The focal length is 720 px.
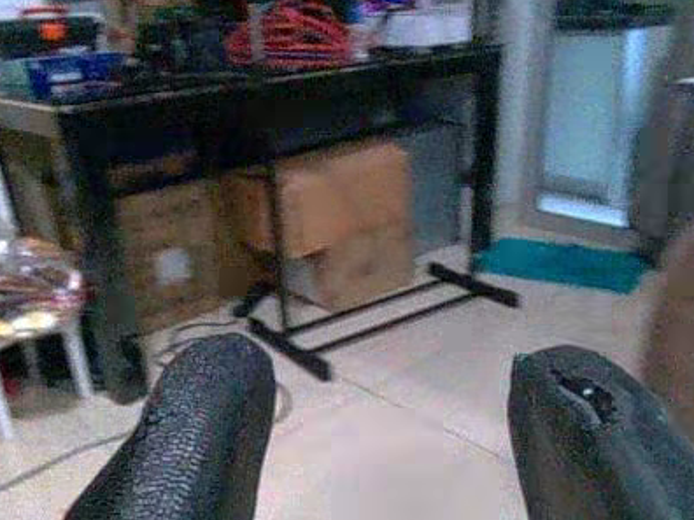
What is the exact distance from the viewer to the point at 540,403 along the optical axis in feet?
0.28

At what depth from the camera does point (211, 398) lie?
7.8 centimetres

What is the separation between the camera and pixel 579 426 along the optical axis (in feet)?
0.25

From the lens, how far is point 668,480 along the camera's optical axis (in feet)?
0.21

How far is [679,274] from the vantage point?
721 mm

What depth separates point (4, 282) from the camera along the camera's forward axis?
1423mm

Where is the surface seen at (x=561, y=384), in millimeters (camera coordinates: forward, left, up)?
(84, -25, -15)

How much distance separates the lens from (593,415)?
0.248 ft

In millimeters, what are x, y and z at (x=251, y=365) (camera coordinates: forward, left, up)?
(92, 12, -14)

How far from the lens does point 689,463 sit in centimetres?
6.8

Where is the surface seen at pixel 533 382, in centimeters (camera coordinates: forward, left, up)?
(8.9, -2.4, -1.6)

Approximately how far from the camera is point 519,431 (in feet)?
0.32
